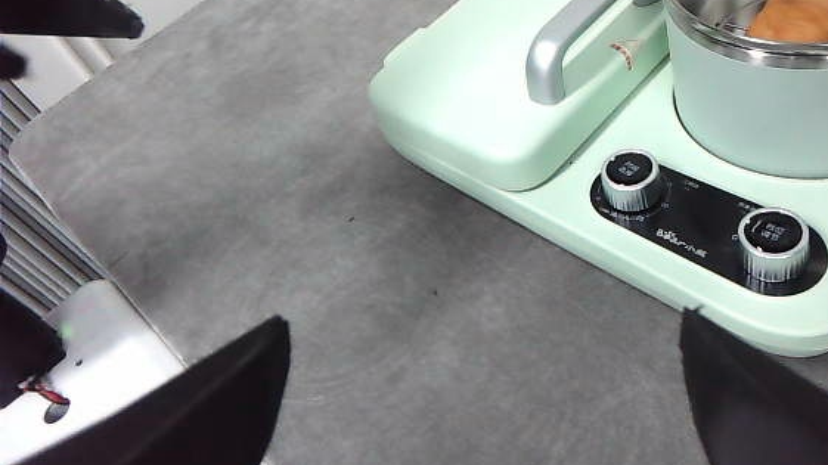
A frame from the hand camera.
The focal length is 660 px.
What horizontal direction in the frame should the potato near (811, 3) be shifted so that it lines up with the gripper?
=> Left.
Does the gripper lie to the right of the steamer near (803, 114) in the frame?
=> No.
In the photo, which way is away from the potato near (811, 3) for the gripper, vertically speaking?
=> Down.
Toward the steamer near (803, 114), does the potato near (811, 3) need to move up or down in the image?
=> Down.
